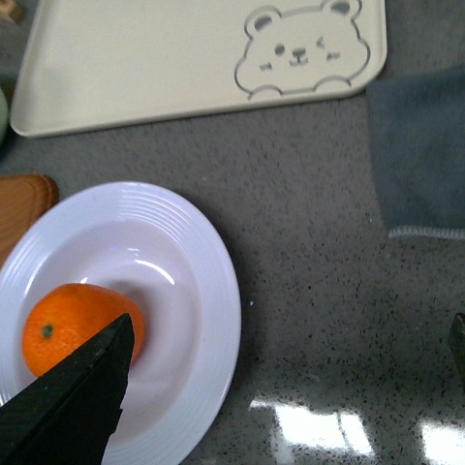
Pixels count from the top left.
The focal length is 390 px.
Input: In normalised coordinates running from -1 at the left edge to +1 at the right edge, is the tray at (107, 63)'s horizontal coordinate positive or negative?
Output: negative
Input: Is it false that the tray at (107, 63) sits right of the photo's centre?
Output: yes
